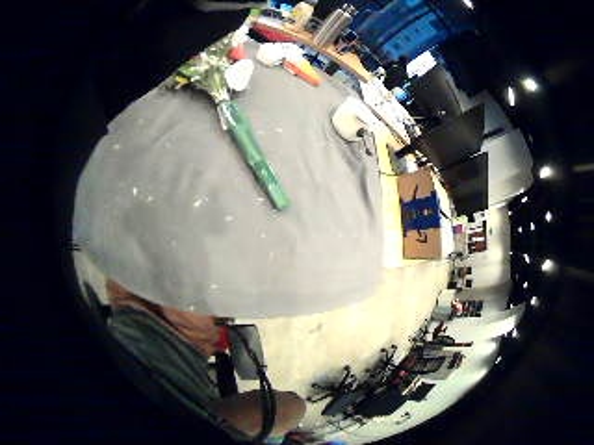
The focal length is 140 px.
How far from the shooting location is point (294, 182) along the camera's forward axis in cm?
26.5

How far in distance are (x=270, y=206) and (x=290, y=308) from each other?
0.184m

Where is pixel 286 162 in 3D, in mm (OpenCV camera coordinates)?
(-25, -78, 268)

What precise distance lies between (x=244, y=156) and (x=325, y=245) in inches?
8.77

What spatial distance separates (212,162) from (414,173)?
62.8cm

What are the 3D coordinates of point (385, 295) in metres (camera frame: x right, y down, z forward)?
(0.835, 0.913, 1.110)

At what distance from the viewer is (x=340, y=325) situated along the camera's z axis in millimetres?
884

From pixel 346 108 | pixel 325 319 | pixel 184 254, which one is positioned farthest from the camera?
pixel 325 319

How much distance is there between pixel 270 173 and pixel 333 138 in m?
0.217

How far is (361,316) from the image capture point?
0.974 m

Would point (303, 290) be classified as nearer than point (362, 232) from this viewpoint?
Yes

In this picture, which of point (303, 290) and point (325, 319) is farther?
point (325, 319)

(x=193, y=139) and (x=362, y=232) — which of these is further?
(x=362, y=232)

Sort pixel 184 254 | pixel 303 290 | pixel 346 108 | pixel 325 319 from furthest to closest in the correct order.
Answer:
pixel 325 319 > pixel 346 108 > pixel 303 290 > pixel 184 254

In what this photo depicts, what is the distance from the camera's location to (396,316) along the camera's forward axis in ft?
3.851

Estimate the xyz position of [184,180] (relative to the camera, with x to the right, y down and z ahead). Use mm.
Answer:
(-174, -33, 178)

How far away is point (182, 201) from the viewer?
17.2 cm

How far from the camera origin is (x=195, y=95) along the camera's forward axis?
20.3 centimetres

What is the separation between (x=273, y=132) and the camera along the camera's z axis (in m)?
0.270

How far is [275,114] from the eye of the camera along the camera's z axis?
283mm

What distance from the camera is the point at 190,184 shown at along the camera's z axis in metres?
0.182

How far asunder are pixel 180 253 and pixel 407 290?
2.096m

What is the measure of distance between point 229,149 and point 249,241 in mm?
158
